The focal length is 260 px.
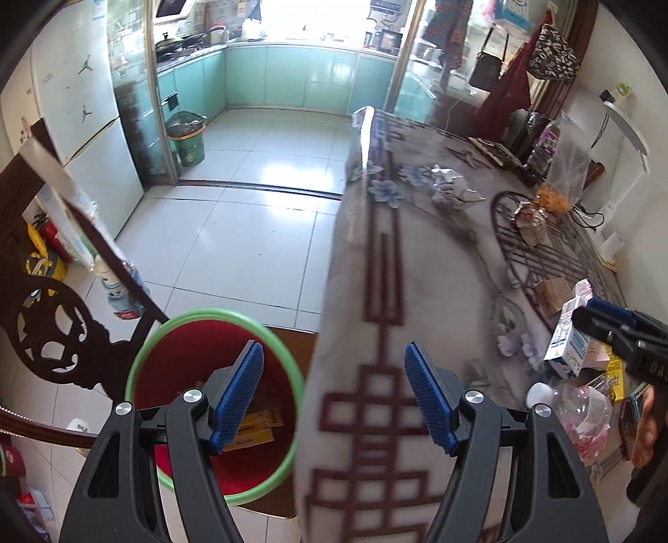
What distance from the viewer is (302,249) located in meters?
1.218

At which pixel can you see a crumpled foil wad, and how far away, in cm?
(453, 190), 34.4 cm

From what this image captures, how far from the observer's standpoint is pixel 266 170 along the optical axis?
153.2cm

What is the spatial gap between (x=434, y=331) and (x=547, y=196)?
1.814 feet

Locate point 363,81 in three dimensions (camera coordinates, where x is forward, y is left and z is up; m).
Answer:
(1.806, -0.257, 1.822)

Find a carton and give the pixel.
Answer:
[570, 338]

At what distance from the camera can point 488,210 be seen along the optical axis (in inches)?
15.70

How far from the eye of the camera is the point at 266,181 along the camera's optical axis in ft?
4.809

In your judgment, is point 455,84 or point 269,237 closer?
point 455,84

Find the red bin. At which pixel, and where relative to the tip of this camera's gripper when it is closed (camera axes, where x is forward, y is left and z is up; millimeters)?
(184, 355), offset (190, 220, -74)

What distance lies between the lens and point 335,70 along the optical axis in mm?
1765

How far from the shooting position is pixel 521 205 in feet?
1.187

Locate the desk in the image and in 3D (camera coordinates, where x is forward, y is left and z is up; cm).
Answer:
(439, 267), at (30.1, -13.0, 1.7)

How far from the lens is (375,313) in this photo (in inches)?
10.03

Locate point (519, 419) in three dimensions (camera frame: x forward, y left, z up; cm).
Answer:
(6.5, -6.7, -5.0)

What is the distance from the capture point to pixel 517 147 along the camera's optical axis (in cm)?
91.5

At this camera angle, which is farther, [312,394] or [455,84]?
[455,84]

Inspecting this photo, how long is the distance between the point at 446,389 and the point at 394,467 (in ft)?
0.510

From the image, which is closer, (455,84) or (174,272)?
(455,84)

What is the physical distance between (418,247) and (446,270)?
0.046 metres

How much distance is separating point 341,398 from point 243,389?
0.455 feet
